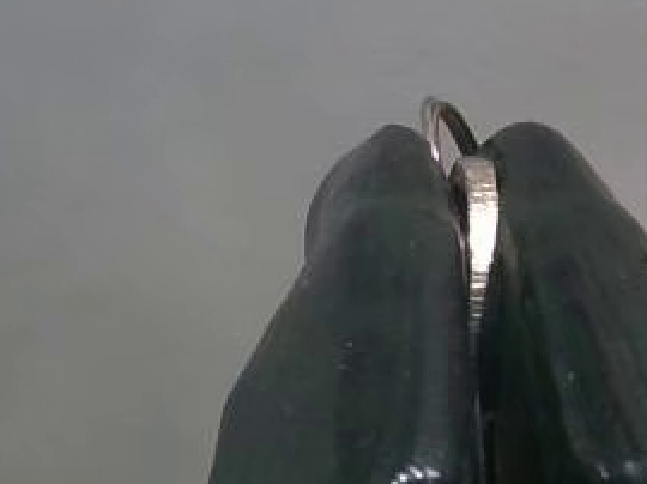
Query: how far away is pixel x=571, y=68 from pixel x=636, y=259
Measure in centimetres. Just the number.
Result: 54.4
Query: Pixel x=571, y=68 and pixel x=614, y=231: which is further from the camera?
Result: pixel x=571, y=68
Query: How far off is pixel x=609, y=123 from whoever took this picture (centimetres)? Just the number.
Result: 59.9
Query: how about pixel x=636, y=259, is it farther than 10 centimeters from the camera
Return a boolean.
Result: false
Query: I need to know which is nearer the camera, pixel x=387, y=391 or pixel x=528, y=164.
Result: pixel x=387, y=391
Query: I want to know how far pixel x=590, y=293 is from the camera. Measure in centimetres. Just the number.
Result: 6.7
